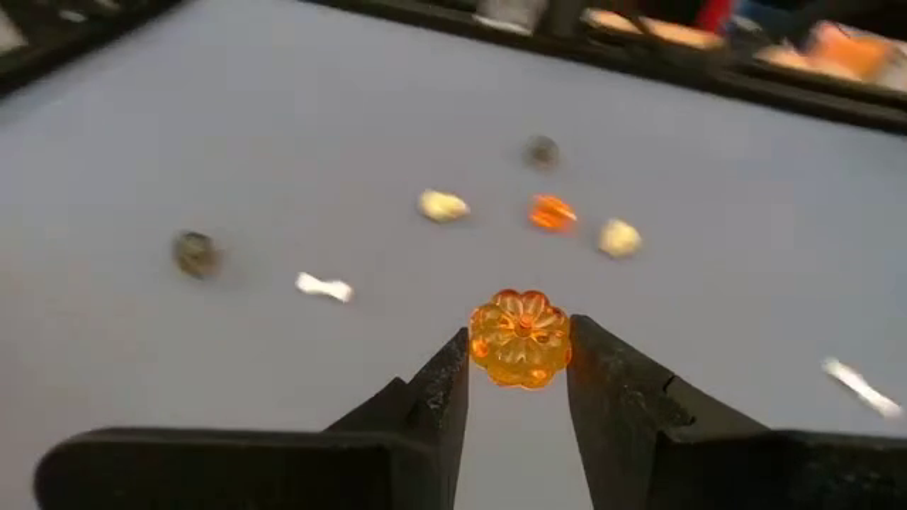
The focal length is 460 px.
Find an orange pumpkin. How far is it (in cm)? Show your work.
Location: (517, 337)
Opposite edges: (471, 339), (569, 339)
Span in pixels = 569 − 471 = 98 px
Physical span ≈ 2.0 cm
Distance from the camera = focal length × physical span ÷ span in pixels = 460 × 2.0 ÷ 98 = 9.4 cm
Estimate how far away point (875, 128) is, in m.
0.425
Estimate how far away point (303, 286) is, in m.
0.234
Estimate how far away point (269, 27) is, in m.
0.425
